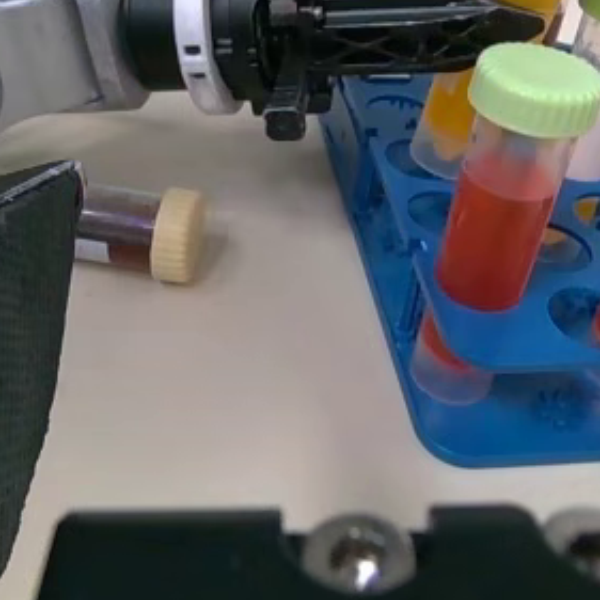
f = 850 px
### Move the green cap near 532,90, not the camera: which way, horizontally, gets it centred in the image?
left

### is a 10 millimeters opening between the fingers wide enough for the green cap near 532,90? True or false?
false

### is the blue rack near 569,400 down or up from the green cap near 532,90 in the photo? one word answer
down

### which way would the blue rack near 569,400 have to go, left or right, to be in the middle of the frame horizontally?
left

